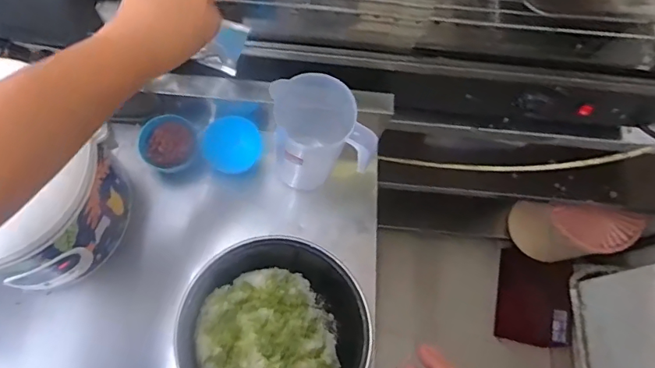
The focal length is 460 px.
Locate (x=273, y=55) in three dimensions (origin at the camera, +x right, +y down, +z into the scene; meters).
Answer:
(-0.087, -0.194, 0.719)

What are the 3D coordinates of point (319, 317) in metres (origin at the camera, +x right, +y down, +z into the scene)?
(-0.015, 0.196, 0.665)

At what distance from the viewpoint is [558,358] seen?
1.55 meters

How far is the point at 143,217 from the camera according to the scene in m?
0.72

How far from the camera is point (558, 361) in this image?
60.90 inches

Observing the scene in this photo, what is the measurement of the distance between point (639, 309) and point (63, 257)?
4.660ft

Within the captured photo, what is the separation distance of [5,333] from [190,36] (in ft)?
1.75

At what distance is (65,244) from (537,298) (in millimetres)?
1532

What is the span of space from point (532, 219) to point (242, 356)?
125.8 centimetres

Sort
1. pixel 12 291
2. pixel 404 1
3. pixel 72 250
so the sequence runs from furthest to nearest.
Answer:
pixel 404 1, pixel 12 291, pixel 72 250

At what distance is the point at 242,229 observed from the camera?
76.6 centimetres

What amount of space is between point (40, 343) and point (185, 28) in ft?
1.77

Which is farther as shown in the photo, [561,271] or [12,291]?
[561,271]

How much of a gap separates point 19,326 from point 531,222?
1478 mm

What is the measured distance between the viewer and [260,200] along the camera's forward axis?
786 mm

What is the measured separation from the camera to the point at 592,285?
4.928 ft

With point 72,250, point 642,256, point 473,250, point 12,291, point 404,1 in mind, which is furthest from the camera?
point 473,250

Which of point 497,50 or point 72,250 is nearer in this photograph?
point 72,250

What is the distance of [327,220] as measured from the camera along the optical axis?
751mm

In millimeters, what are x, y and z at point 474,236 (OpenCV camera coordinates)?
(498, 189, 1688)

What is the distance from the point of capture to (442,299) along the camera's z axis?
1.65 meters

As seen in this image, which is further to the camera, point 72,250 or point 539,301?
point 539,301

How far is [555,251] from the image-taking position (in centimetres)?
156.0
